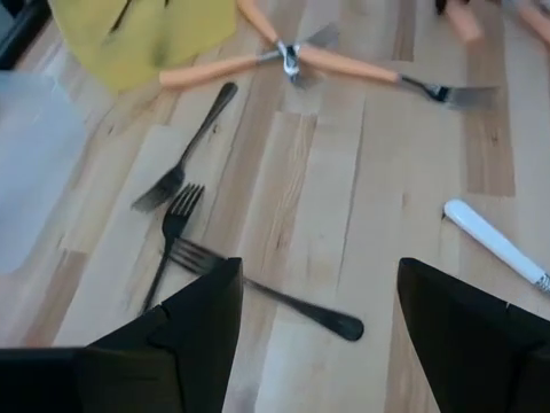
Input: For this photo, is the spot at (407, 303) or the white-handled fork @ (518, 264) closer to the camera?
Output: The spot at (407, 303)
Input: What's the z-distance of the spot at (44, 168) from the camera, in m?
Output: 0.352 metres
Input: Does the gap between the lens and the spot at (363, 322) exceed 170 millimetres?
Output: Yep
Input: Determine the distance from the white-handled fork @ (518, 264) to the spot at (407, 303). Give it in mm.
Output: 228 millimetres
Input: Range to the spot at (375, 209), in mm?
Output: 314 millimetres
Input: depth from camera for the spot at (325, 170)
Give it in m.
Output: 0.339 metres
